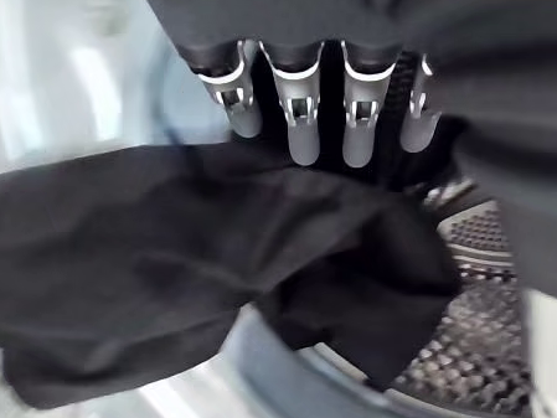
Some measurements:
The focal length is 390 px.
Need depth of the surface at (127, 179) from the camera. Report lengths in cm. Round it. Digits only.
22

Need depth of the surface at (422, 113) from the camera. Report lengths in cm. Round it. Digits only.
14

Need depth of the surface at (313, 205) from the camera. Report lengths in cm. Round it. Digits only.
22

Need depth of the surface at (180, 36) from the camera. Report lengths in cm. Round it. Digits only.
9

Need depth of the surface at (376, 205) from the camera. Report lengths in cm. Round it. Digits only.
21

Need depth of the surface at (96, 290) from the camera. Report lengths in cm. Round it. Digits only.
23

